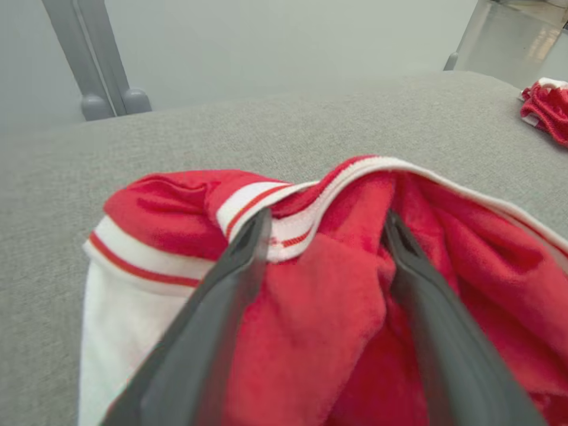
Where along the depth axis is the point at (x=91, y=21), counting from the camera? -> It's roughly 44.6 centimeters from the lens.
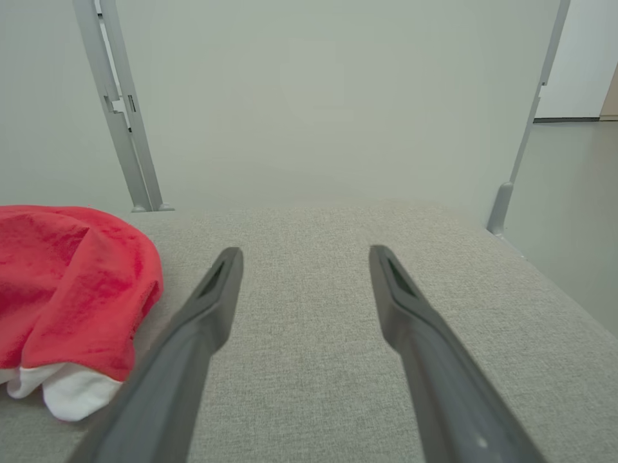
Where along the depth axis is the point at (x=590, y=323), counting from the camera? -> It's roughly 29.0 centimeters from the lens.
